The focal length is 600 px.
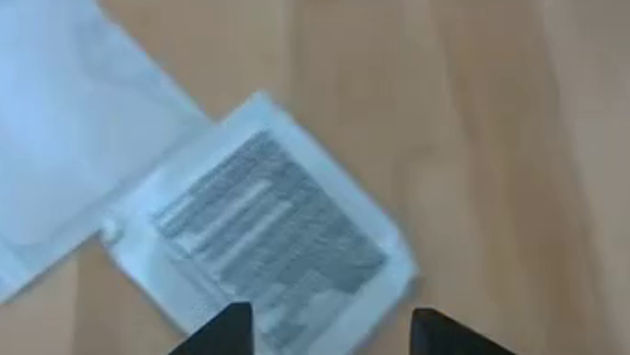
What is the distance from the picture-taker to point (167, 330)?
0.115m

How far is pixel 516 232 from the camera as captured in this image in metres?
0.148

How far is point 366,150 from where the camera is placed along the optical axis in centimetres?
14.6

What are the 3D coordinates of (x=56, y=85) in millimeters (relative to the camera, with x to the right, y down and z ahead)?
(-57, -20, 130)

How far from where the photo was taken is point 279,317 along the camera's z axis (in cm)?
12.1

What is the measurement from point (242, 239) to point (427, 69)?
7.1 centimetres

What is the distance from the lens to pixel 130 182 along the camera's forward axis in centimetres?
12.5

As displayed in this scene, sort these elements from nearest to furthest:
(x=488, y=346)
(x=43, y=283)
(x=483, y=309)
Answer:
(x=488, y=346) < (x=43, y=283) < (x=483, y=309)

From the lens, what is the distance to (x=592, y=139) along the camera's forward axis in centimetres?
16.8

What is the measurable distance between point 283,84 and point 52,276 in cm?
6.9

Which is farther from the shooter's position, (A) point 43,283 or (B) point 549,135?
(B) point 549,135

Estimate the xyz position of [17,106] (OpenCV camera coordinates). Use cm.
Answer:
(-6.3, -1.5, 12.5)

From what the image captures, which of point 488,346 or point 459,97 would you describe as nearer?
point 488,346

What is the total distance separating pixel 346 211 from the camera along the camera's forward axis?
0.445ft

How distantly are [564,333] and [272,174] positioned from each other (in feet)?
0.254

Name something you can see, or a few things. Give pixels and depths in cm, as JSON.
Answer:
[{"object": "printed white square", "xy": [270, 250], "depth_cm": 12.7}]

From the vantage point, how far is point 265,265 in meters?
0.125

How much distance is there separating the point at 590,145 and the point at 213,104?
102 mm
